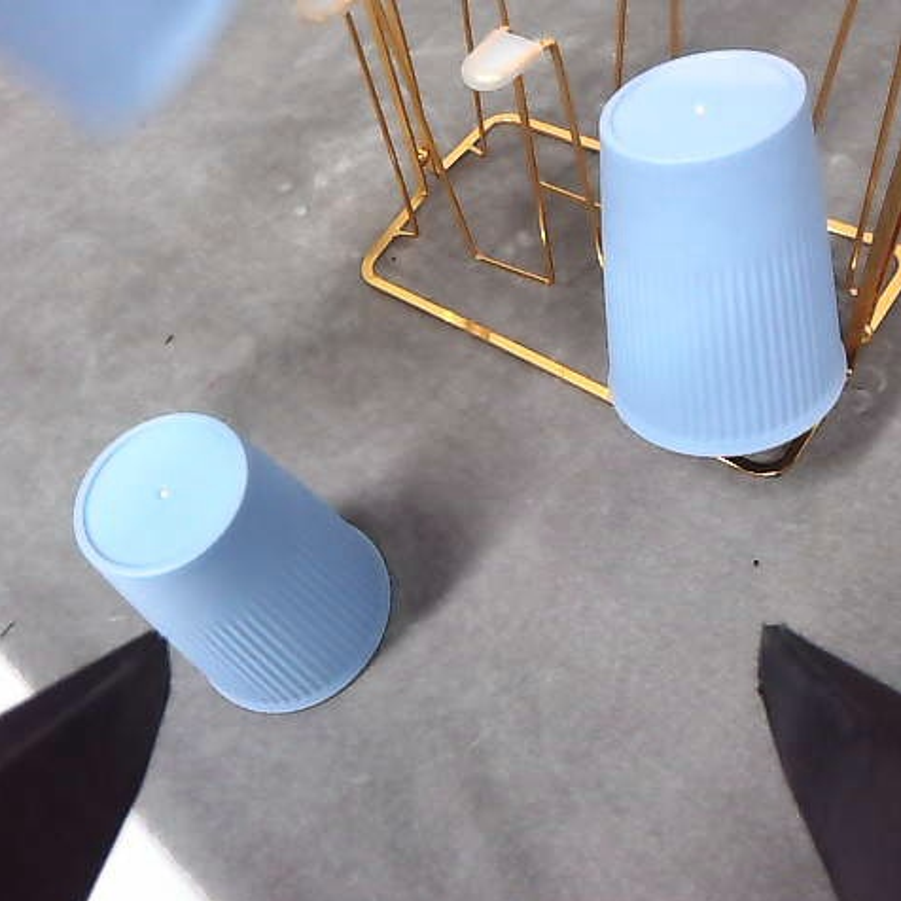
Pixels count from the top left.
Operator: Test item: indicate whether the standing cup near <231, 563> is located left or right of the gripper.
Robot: Left
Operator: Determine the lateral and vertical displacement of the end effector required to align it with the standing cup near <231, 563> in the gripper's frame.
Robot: 7.0 centimeters to the left; 5.1 centimeters down
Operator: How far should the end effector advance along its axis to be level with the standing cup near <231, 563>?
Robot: Around 12.2 centimeters
